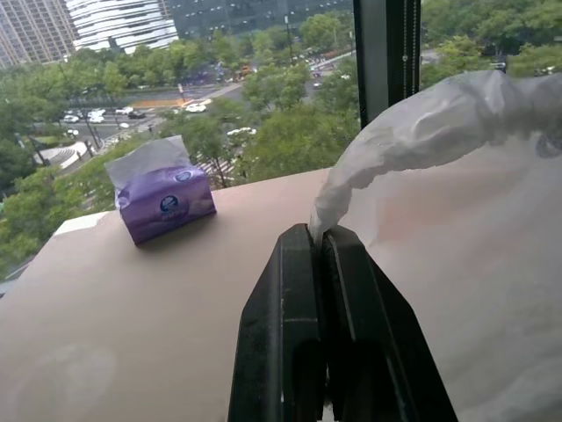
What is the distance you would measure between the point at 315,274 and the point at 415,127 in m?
0.045

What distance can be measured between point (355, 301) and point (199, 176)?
42.2cm

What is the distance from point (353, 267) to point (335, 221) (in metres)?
0.019

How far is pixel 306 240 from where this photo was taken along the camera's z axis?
0.081 metres

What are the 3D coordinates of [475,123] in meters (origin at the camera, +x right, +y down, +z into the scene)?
(0.046, -0.021, 0.082)

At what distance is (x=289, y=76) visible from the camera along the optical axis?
85.8 cm

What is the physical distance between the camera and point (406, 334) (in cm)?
6.1

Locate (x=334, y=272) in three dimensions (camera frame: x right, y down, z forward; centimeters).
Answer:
(1.1, 1.2, 7.1)

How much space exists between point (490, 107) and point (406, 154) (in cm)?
2.3

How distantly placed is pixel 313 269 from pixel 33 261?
1.761 feet

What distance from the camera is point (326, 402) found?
0.219 ft

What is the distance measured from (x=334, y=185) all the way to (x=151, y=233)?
41.4cm

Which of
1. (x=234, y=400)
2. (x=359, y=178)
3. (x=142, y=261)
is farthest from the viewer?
(x=142, y=261)

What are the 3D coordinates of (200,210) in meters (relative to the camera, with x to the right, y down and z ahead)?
(-0.111, -0.002, 0.478)

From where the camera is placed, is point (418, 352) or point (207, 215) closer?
point (418, 352)

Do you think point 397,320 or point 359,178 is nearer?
point 397,320

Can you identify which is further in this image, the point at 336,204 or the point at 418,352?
the point at 336,204

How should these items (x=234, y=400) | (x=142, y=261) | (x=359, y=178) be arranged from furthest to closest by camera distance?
(x=142, y=261) → (x=359, y=178) → (x=234, y=400)

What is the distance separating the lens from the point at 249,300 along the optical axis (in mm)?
69

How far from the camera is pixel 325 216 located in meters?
0.087

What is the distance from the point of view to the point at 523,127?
85 mm

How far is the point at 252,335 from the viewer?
0.062 m

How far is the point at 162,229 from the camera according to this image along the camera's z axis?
1.520ft
